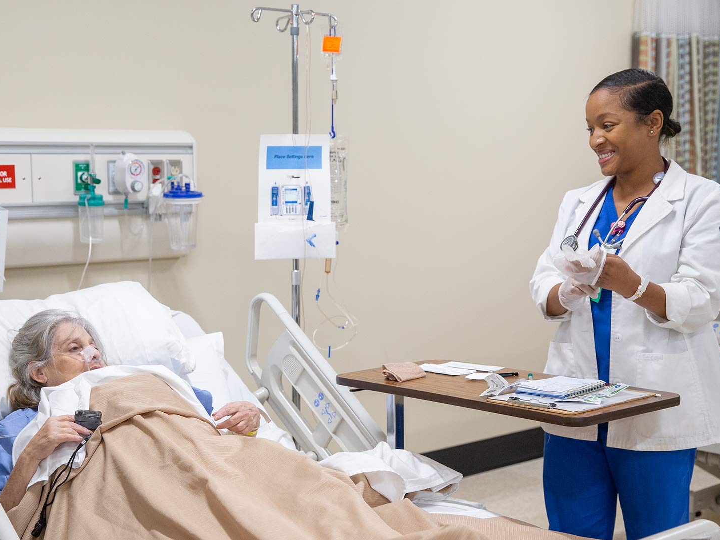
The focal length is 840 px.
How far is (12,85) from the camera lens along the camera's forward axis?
2.58 metres

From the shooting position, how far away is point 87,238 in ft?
8.95

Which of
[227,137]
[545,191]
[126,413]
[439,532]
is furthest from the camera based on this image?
[545,191]

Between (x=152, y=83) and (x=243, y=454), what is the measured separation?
59.2 inches

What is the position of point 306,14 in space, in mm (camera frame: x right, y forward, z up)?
(-174, 2715, 828)

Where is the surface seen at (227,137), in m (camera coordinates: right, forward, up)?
(-0.48, 3.06, 0.48)

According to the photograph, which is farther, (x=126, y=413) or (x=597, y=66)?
(x=597, y=66)

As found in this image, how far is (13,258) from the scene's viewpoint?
2587 millimetres

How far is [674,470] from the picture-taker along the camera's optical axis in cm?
197

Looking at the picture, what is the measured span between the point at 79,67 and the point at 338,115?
3.40ft

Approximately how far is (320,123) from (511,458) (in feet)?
6.21

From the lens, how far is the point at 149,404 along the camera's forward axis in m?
1.99

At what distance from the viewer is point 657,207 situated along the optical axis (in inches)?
79.5

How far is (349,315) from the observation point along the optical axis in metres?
3.42

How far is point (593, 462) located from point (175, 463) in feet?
3.30

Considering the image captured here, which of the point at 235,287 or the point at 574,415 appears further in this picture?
the point at 235,287

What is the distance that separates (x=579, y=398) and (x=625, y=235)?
0.47m

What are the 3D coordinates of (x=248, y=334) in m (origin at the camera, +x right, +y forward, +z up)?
(-0.36, 2.71, -0.21)

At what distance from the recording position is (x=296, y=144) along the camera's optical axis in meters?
2.66

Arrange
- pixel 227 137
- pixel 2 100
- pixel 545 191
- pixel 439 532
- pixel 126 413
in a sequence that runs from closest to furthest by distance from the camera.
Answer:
pixel 439 532, pixel 126 413, pixel 2 100, pixel 227 137, pixel 545 191

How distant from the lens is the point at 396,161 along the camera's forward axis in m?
3.51

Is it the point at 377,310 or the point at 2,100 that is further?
the point at 377,310

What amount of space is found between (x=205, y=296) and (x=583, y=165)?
2.09 metres
